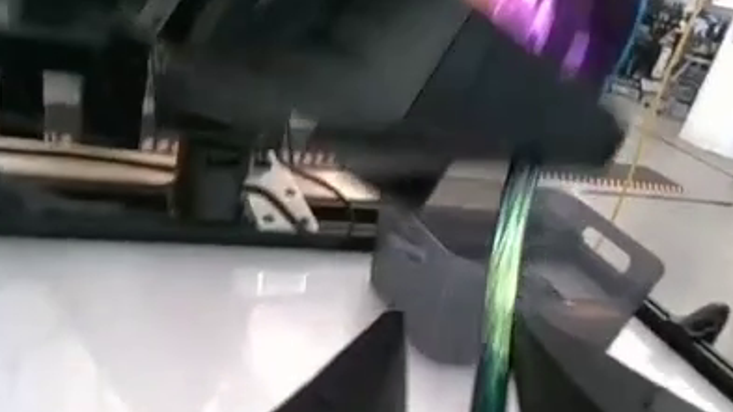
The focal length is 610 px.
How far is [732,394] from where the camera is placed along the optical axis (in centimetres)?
45.7

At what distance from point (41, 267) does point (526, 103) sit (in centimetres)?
36.3

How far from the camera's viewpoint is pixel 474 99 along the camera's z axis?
0.13m

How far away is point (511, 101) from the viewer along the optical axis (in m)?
0.13

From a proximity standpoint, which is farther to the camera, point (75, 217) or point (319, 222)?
point (319, 222)

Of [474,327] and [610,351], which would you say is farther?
[610,351]

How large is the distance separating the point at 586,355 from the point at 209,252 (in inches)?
15.76

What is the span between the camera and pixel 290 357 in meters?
0.37

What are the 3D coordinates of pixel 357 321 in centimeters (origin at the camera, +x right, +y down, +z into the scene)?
(-0.6, 8.1, 42.4)

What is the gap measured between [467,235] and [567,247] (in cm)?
11.4

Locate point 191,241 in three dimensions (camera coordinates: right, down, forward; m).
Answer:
(-0.130, 0.027, 0.462)

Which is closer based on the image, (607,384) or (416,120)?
(607,384)

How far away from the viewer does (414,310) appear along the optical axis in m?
0.41

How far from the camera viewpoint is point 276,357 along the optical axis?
0.37 m

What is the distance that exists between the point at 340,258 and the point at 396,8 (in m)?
0.38

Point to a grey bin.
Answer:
(592, 276)

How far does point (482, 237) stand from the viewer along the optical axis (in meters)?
0.49

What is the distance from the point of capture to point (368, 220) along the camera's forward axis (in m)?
0.54

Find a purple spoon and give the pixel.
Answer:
(515, 176)
